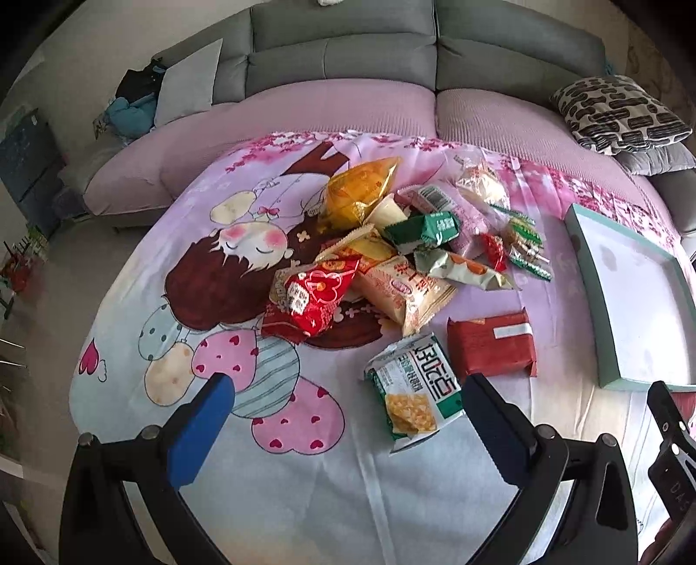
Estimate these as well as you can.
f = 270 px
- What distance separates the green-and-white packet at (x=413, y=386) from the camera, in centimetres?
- Approximately 16.3 cm.
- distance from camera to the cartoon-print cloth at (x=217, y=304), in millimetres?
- Approximately 235 mm.
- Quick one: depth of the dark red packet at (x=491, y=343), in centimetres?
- Approximately 17.2 cm.
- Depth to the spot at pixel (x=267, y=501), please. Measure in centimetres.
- Approximately 14.4 cm.
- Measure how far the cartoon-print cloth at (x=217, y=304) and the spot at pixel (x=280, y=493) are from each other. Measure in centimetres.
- Approximately 17.6 cm.
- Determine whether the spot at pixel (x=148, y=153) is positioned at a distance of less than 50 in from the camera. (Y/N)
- Y.
